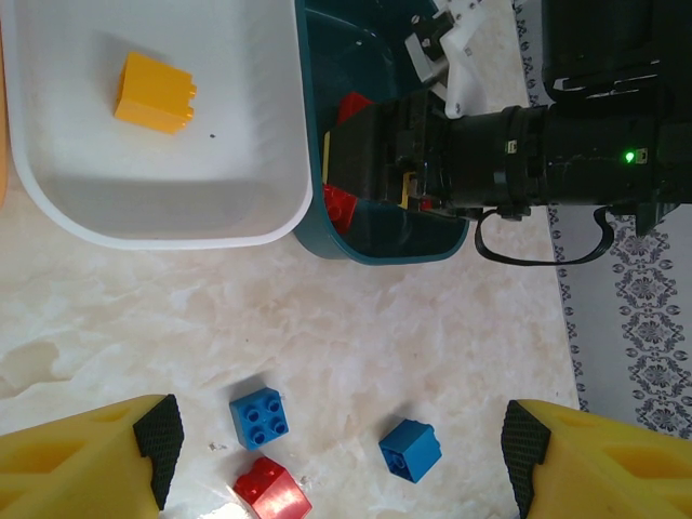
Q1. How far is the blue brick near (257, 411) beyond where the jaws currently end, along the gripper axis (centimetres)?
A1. 14.6 centimetres

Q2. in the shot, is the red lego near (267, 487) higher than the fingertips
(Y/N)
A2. N

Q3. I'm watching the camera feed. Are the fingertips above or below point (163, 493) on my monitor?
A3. Above

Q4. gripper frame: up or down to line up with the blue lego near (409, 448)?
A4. Down

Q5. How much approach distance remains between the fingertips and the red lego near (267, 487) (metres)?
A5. 0.118 metres

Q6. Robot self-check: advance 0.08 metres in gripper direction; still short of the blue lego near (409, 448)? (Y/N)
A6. Y

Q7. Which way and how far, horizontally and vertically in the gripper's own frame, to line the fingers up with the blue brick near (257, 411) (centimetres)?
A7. 5.7 centimetres to the left; 14.6 centimetres down

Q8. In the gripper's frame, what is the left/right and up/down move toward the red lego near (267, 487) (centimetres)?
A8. 4.9 centimetres to the left; 18.5 centimetres down

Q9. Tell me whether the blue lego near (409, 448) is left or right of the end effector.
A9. Right

